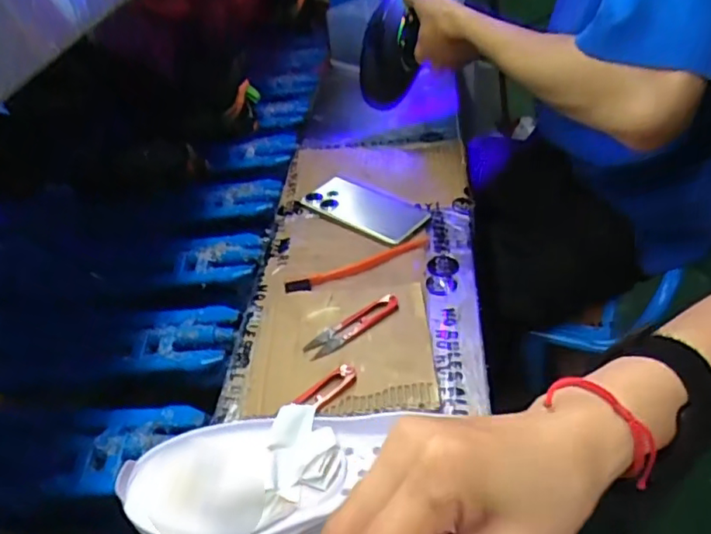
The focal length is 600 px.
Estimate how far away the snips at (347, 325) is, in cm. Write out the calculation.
Opposite edges: (306, 352), (396, 296)
Physical size across the view ≈ 10.2 cm
Size in the image = sqrt((396 - 306)^2 + (352 - 296)^2) = 106 px
Distance from the camera = focal length * physical size / size in the image = 600 * 10.2 / 106 = 57.7 cm
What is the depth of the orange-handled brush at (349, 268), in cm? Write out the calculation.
Opposite edges: (284, 291), (429, 240)
Physical size across the view ≈ 16.8 cm
Size in the image = sqrt((429 - 284)^2 + (291 - 240)^2) = 154 px
Distance from the camera = focal length * physical size / size in the image = 600 * 16.8 / 154 = 65.5 cm
